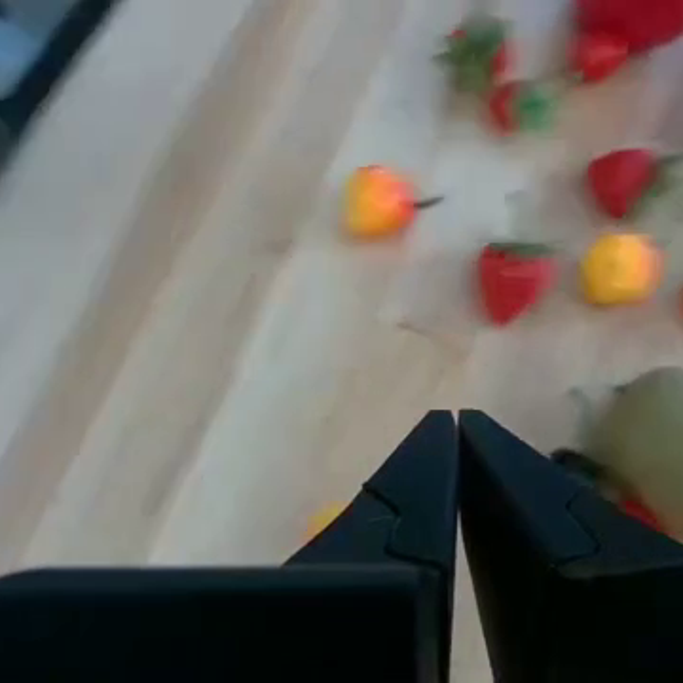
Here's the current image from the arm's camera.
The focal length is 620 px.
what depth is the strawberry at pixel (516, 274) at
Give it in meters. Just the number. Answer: 0.253
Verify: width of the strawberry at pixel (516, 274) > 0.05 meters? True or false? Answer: false
